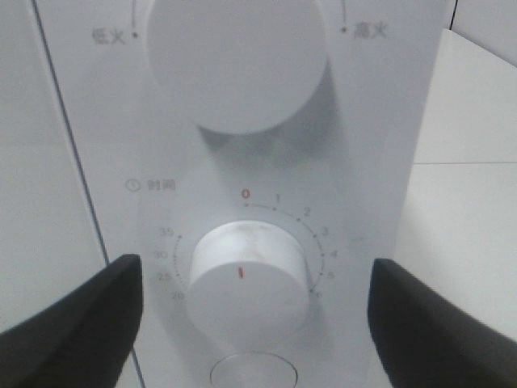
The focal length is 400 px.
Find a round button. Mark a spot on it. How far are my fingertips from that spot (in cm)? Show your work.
Where the fingertips would meet: pixel (259, 284), depth ≈ 12.0 cm
Round button: pixel (253, 373), depth ≈ 16.3 cm
Ahead = object depth − fingertip depth = 16.3 − 12.0 = 4.3 cm
Right of the fingertips ≈ -0.2 cm
Down from the fingertips ≈ 4.6 cm
Total distance = √(ahead² + right² + down²) = √(4.3² + (-0.2)² + 4.6²) = 6.3 cm
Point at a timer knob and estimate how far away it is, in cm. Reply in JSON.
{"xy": [251, 287], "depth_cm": 11.5}
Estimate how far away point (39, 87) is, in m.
0.102
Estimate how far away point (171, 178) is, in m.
0.114
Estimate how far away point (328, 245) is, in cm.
12.8
